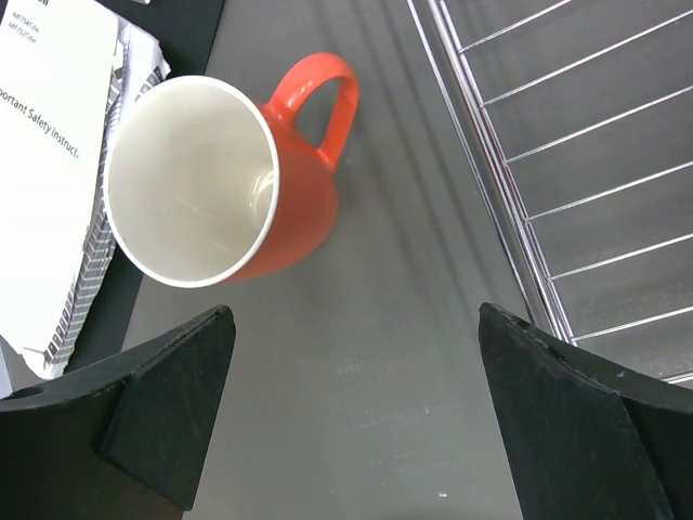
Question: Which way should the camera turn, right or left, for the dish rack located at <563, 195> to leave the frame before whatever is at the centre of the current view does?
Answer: left

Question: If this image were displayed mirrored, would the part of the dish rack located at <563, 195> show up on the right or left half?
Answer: left

